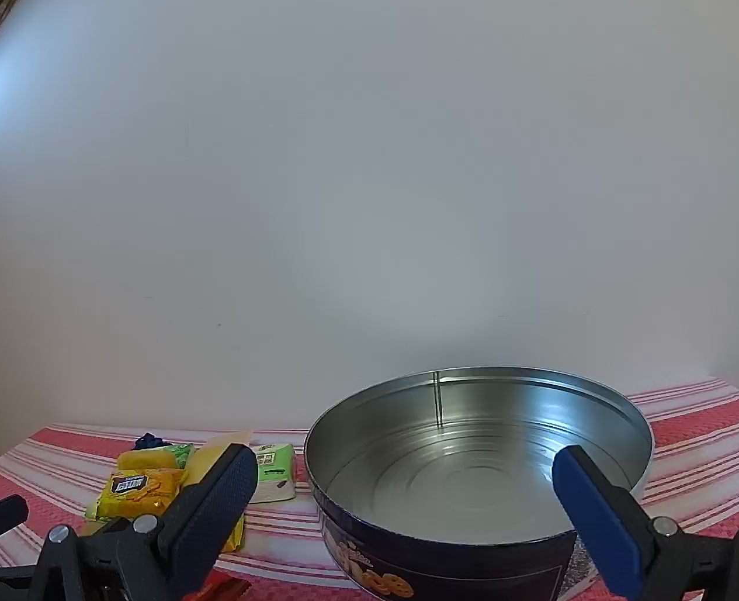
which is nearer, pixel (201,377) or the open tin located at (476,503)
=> the open tin located at (476,503)
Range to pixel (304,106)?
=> 0.378 metres
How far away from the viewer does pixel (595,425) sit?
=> 0.259 metres
